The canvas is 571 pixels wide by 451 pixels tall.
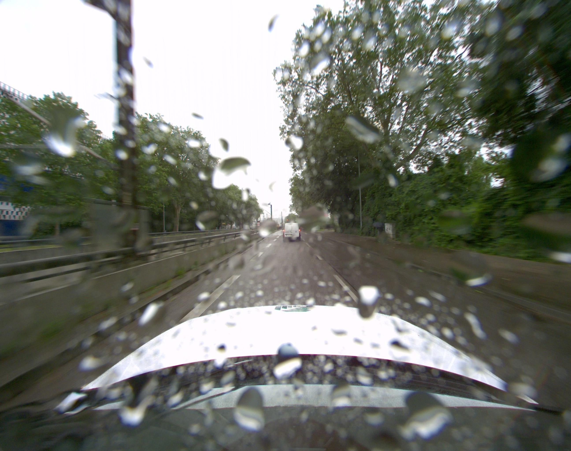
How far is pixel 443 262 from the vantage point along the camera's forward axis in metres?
7.61

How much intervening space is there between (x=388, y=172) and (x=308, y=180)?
11700 mm

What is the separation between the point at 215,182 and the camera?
52116 millimetres

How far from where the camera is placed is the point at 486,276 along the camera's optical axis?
568cm

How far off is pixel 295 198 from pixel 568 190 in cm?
5648

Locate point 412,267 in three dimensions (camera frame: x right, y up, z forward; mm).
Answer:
(4390, -1523, 7622)

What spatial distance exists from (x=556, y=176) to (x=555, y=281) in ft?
15.8

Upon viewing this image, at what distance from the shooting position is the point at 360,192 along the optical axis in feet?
82.3

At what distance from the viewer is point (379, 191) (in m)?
20.8

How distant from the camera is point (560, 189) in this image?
271 inches

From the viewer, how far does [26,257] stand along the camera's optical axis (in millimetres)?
8980

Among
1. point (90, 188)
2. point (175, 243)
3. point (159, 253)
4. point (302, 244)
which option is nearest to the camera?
point (159, 253)

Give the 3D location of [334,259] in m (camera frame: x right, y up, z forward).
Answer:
(2.01, -1.55, 9.63)

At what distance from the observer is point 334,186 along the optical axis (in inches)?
1196

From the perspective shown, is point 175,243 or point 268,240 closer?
point 175,243

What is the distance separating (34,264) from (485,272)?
55.4ft

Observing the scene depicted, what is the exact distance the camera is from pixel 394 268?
24.7 ft

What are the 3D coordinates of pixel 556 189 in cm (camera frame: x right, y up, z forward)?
(872, 112, 698)

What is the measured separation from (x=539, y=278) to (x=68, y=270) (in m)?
18.1

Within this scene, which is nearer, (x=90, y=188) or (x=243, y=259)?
(x=243, y=259)

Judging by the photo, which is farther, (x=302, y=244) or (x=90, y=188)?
(x=90, y=188)

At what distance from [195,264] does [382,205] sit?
1809cm

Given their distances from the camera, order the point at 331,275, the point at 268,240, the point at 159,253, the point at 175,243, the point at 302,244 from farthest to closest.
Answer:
the point at 268,240 > the point at 302,244 > the point at 331,275 > the point at 175,243 > the point at 159,253
